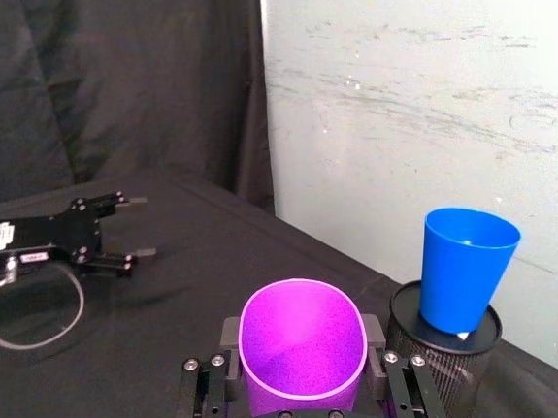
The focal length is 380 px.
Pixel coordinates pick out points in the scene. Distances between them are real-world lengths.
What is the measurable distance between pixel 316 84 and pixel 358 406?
2.325 ft

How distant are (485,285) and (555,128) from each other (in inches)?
16.23

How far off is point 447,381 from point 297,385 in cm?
16.7

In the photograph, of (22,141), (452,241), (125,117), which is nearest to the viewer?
(452,241)

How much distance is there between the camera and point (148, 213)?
66.8 centimetres

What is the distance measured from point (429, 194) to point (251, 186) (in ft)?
1.60

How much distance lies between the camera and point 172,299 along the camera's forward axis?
46.7 centimetres

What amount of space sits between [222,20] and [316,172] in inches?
16.26

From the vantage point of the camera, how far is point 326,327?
169 mm

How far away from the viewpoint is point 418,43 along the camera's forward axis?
2.172ft

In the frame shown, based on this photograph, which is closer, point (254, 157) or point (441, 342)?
point (441, 342)

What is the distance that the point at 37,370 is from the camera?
36.7 cm

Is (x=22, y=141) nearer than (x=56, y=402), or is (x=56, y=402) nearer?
(x=56, y=402)

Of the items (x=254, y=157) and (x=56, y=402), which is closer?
(x=56, y=402)

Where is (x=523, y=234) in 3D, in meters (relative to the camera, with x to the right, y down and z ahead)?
(0.396, 0.041, 0.620)

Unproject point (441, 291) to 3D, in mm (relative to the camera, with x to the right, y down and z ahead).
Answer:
(117, 60, 278)

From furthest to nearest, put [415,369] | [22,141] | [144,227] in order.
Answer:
[22,141]
[144,227]
[415,369]

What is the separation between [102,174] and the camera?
2.691 ft

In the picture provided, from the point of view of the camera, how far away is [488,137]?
61.7 centimetres

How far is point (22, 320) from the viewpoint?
42.6 centimetres

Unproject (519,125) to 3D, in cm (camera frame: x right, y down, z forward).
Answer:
(36.4, -12.6, 57.8)

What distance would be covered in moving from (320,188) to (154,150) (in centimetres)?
41.0

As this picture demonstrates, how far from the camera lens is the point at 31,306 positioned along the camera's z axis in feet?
1.46
